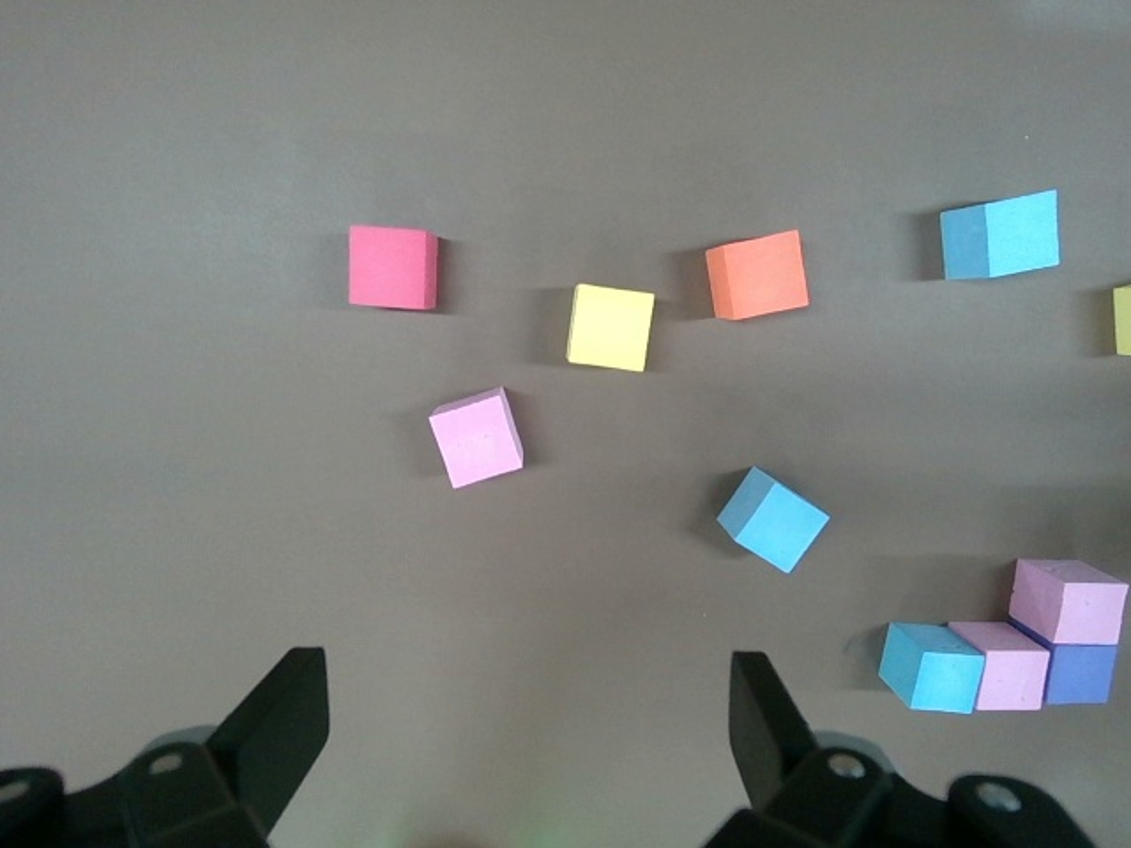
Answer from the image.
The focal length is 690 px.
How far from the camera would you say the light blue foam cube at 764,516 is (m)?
0.581 meters

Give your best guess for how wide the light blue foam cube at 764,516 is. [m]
0.079 meters

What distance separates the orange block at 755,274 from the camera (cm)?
54.2 centimeters

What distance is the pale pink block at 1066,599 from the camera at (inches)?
23.9 inches

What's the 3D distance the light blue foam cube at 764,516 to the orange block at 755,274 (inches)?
7.9 inches

